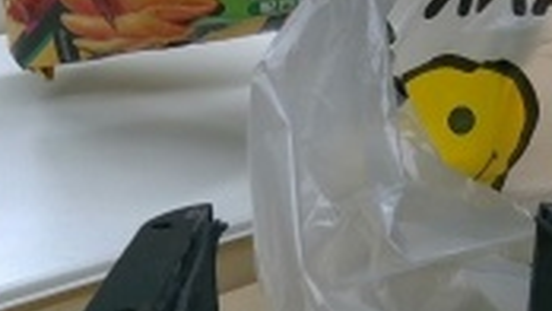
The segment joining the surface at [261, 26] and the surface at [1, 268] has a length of sixteen centimetres.
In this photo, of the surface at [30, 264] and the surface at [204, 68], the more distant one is the surface at [204, 68].
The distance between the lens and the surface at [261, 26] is thirty-three centimetres.
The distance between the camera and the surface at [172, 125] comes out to thirty-three centimetres.
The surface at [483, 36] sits twenty-six centimetres from the camera.
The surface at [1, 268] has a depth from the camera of twenty-five centimetres.
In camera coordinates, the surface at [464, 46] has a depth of twenty-seven centimetres.
